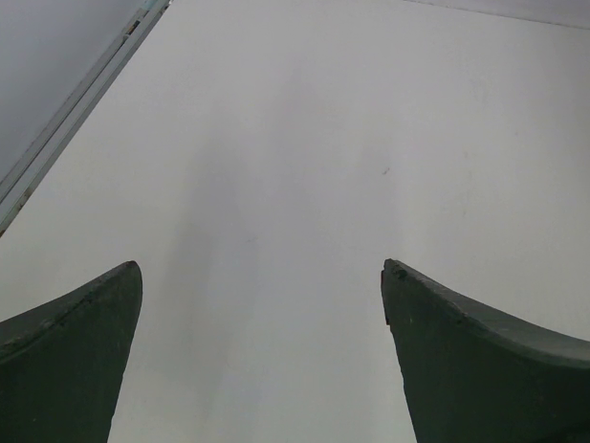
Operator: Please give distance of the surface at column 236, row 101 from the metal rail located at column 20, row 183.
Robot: ~18.9cm.
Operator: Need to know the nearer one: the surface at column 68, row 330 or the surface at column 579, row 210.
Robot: The surface at column 68, row 330.
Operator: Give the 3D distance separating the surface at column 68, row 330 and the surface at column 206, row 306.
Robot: ~16.2cm.
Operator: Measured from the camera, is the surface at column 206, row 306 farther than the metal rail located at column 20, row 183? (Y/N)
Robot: N.
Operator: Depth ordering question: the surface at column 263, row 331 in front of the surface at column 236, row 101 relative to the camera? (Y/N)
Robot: Y.
